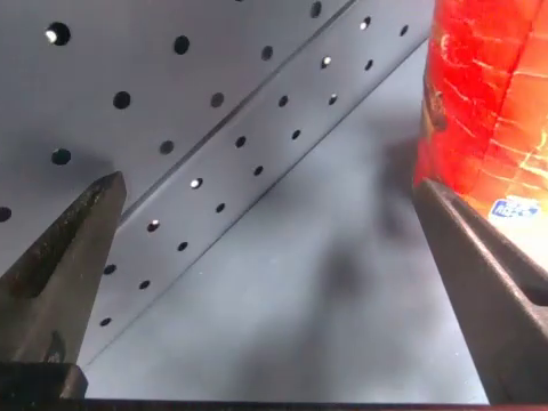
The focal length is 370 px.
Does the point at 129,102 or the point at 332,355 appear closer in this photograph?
the point at 129,102

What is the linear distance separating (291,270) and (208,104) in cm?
8.3

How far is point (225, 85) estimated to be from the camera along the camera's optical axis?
0.139m

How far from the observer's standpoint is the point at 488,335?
0.093 meters

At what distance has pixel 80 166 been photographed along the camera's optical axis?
0.118m

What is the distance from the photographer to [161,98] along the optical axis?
124mm

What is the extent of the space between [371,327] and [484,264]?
7.4 cm

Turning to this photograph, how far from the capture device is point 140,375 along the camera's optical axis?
17.0cm

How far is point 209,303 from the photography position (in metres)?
0.179

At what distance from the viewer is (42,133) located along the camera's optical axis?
0.341 ft

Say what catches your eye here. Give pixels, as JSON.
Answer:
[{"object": "back can", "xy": [514, 103]}]

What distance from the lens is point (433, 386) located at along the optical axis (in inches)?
5.65

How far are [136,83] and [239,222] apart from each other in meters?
0.094

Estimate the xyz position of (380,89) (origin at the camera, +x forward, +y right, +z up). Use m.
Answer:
(0.206, 0.056, 0.060)

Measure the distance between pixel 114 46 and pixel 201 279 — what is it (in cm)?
11.5

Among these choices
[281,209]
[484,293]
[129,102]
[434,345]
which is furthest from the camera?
[281,209]

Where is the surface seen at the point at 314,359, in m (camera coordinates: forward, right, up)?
(0.157, 0.017, -0.063)

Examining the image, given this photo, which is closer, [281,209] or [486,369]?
[486,369]
